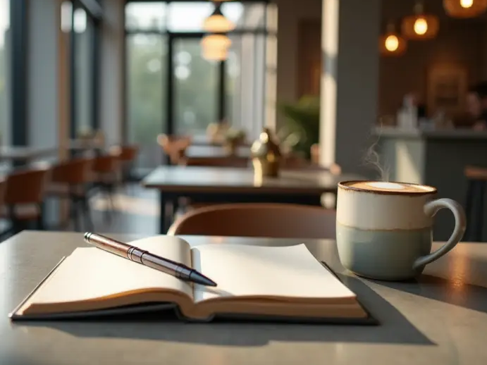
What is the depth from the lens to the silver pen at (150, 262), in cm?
81.2
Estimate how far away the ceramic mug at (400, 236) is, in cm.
88.2
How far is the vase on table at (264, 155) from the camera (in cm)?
283.0
